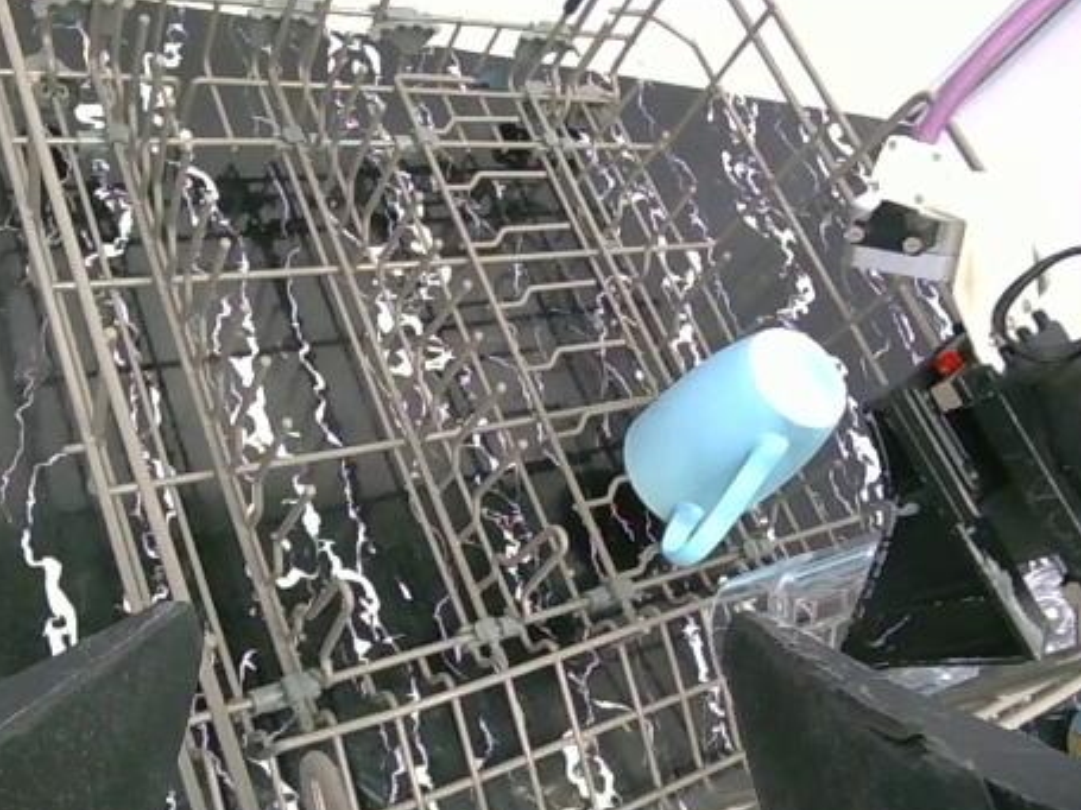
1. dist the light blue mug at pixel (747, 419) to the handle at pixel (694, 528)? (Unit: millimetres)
about 68 mm
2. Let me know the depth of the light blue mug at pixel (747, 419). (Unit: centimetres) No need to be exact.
about 46 cm
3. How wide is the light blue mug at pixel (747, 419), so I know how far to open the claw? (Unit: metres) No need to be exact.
about 0.08 m
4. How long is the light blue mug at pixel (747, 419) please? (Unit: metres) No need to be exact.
about 0.12 m
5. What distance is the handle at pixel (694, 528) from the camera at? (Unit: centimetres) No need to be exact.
about 49 cm
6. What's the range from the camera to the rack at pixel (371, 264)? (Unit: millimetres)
about 564 mm
